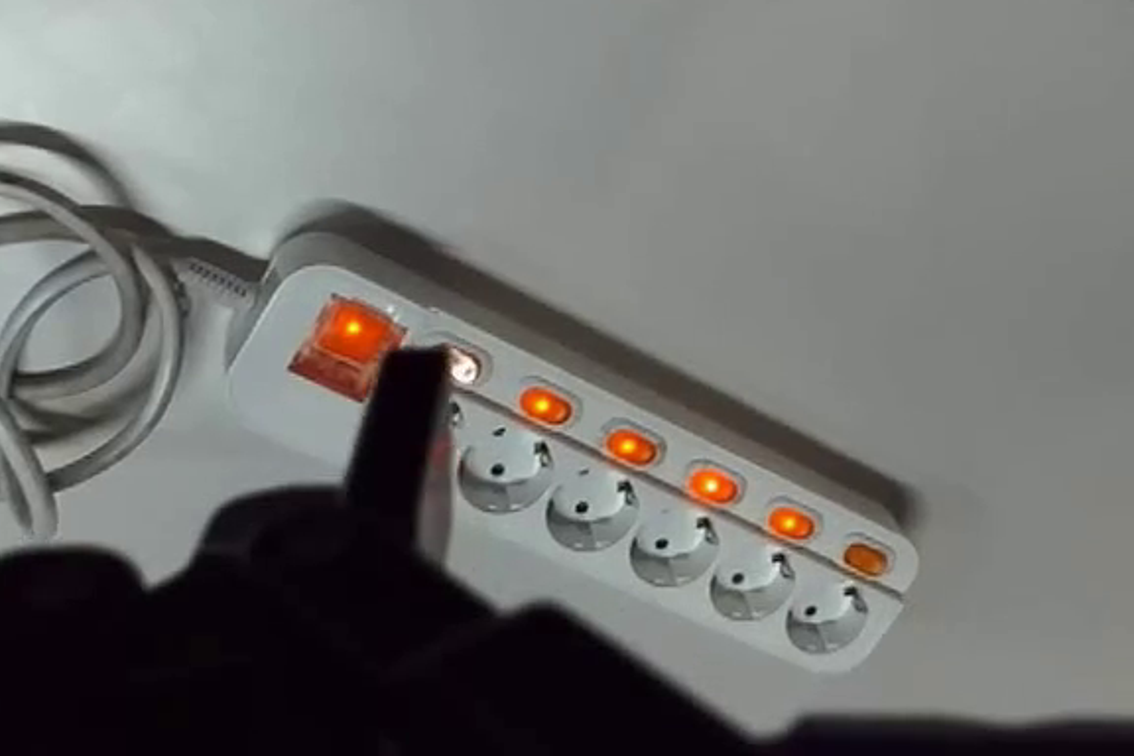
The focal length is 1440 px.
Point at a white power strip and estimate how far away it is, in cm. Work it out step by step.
Pixel: (615, 483)
Opposite edges: (529, 552), (613, 370)
Span in the image = √((613 - 529)² + (552 - 370)²) = 200 px
True span ≈ 8.4 cm
Distance = focal length × true span / span in the image = 1440 × 8.4 / 200 = 60.5 cm
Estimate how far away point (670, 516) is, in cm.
60.9
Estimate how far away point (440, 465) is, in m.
0.145
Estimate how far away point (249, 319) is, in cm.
53.3
